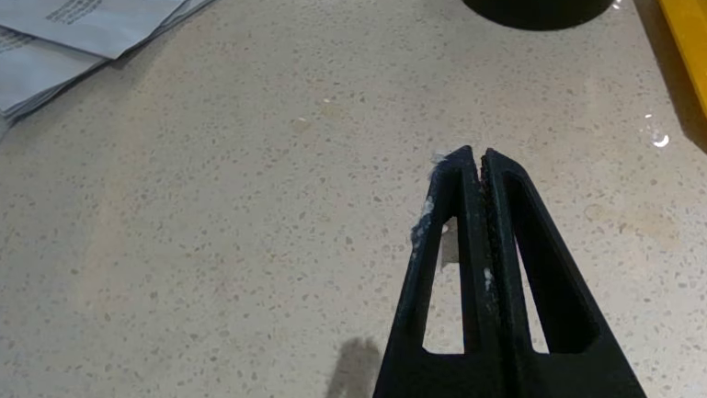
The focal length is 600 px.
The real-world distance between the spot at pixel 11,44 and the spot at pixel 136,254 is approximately 21.8 centimeters.
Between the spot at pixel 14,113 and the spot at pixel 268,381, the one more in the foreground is the spot at pixel 268,381.
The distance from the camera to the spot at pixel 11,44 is 46.6 centimeters.
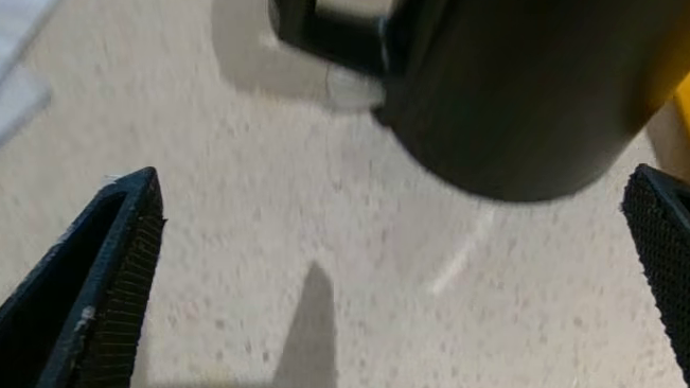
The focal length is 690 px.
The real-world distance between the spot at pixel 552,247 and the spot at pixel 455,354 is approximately 7.4 centimeters.
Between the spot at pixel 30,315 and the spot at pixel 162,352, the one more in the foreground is the spot at pixel 30,315.
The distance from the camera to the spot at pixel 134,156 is 32.4 centimeters.
